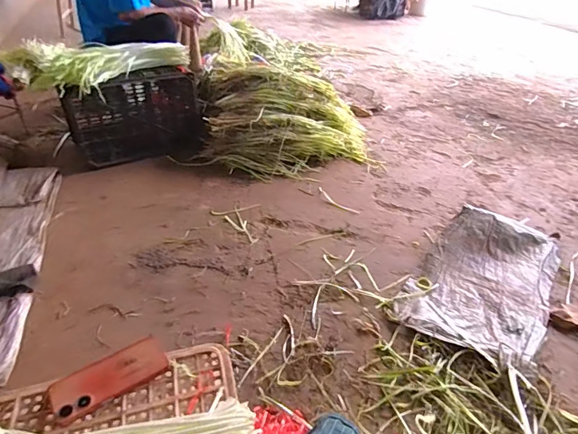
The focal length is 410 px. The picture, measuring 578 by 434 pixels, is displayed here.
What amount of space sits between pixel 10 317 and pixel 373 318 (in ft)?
3.018

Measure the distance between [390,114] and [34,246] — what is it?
175.6cm

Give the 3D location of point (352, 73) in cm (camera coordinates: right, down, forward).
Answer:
(44.2, -98.4, 274.6)

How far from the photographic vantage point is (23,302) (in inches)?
43.83

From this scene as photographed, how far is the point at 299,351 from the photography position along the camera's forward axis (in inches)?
39.39

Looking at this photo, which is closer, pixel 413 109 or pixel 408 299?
pixel 408 299

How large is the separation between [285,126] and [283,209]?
445 mm

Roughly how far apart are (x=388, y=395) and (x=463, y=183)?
1.027m

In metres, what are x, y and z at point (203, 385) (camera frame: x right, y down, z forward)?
(-0.135, 0.269, 0.663)

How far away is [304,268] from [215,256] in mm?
280

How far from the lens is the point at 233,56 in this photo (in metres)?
2.447

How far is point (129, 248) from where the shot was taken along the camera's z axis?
1.269 metres

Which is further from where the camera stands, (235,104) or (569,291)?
(235,104)

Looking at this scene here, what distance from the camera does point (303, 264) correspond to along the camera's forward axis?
1246 millimetres

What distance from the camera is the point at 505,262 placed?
4.051 feet

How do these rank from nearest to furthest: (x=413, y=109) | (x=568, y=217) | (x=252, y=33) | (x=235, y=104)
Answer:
(x=568, y=217), (x=235, y=104), (x=413, y=109), (x=252, y=33)

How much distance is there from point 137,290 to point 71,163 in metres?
0.742

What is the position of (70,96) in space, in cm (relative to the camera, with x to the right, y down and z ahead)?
(-77.0, -43.0, 152.3)

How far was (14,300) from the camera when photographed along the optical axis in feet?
3.675

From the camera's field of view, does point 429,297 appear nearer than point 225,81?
Yes

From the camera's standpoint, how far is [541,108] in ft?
7.459

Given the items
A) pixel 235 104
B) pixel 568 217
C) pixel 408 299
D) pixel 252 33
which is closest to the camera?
pixel 408 299

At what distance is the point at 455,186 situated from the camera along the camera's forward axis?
160.1 centimetres
